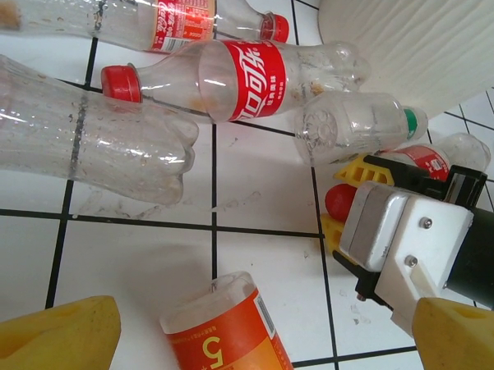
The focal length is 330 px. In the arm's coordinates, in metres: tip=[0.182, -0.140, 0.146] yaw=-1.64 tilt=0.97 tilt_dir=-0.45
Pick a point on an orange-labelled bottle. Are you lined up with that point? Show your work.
Orange-labelled bottle: pixel (234, 341)
Spot straight below the gripper: (182, 321)
Offset right in the image ≈ 0.024 m
Offset up in the image ≈ -0.009 m
Image right, in the arm's axes = (cos(yaw), sin(yaw)) = (cos(-1.64), sin(-1.64)) = (-0.069, -0.998)
Image up, in the arm's axes = (-sin(yaw), cos(yaw)) = (0.998, -0.069)
Move = offset right × image right + offset up × image up = 0.024 × (-0.069, -0.998) + (-0.009) × (0.998, -0.069) = (-0.011, -0.023) m
Goal = tip + move = (0.182, -0.140) + (-0.011, -0.023) = (0.171, -0.163) m
Length of the move = √((-0.011)² + (-0.023)²) = 0.025 m
Lined up (within 0.02 m)? 0.025 ≥ 0.02, so no
